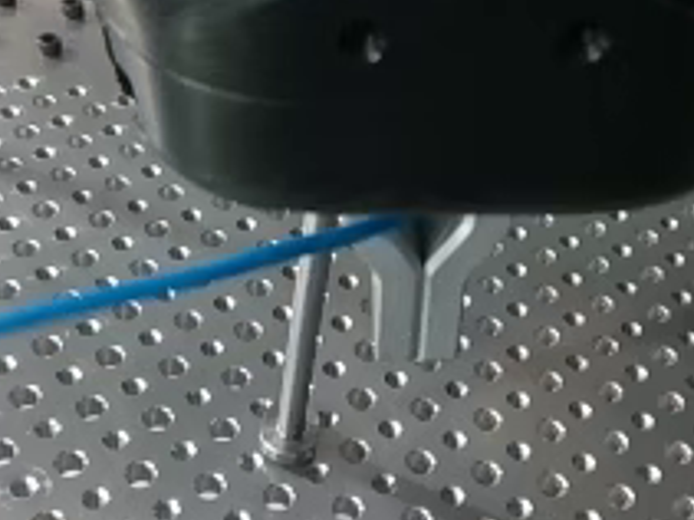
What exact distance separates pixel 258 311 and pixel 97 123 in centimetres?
11.4

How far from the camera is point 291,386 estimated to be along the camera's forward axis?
0.274 meters

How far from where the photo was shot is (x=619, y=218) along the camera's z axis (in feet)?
1.278

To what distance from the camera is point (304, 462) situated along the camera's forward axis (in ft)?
0.959

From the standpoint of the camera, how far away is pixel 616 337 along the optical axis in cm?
34.5

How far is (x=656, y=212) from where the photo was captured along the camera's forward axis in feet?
1.295

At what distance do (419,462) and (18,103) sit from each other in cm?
21.5

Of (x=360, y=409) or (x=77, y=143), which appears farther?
(x=77, y=143)

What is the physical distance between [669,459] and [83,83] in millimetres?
265

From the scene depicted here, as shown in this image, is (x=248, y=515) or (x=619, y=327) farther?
(x=619, y=327)

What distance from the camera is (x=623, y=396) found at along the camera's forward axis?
1.069 ft

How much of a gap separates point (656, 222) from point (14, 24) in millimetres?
279

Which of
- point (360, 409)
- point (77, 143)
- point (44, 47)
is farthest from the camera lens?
point (44, 47)

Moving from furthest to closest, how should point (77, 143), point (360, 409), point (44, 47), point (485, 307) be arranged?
point (44, 47)
point (77, 143)
point (485, 307)
point (360, 409)

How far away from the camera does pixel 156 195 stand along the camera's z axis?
36.6 cm

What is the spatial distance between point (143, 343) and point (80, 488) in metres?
0.054

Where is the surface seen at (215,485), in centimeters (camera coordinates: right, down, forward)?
(-3.8, 6.5, 28.8)

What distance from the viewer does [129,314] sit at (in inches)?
12.94

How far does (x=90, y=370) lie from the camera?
1.006ft

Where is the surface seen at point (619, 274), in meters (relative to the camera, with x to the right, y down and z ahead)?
(0.100, 0.005, 0.367)

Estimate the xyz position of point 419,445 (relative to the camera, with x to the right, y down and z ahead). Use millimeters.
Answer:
(22, 56, 303)

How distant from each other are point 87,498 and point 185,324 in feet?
0.233
